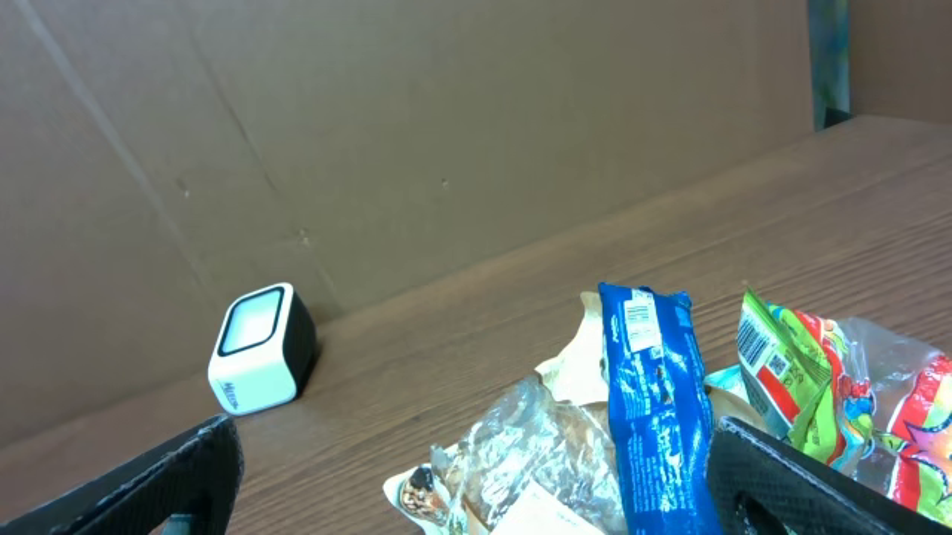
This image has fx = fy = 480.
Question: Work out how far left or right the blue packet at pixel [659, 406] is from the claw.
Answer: Best guess: 3.7 inches to the right.

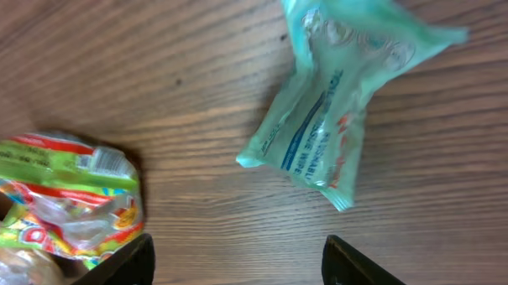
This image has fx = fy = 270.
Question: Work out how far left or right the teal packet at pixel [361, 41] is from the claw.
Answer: Best guess: 2.4 inches to the right.

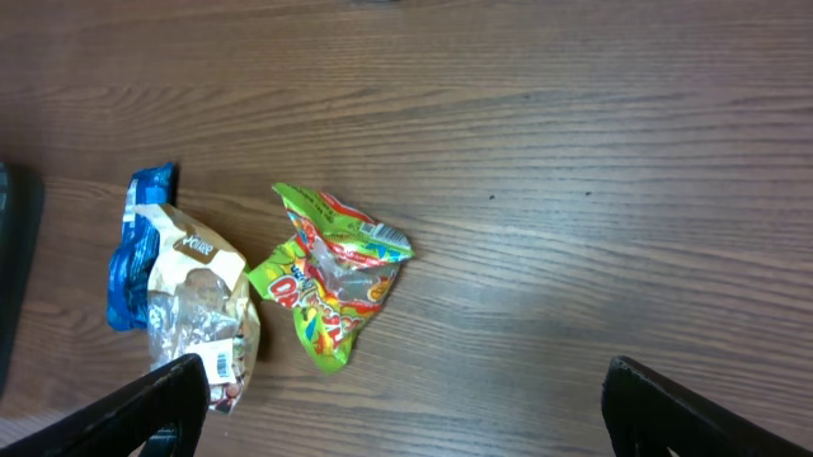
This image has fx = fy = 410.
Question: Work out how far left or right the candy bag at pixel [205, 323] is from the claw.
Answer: Best guess: 7.4 inches to the left.

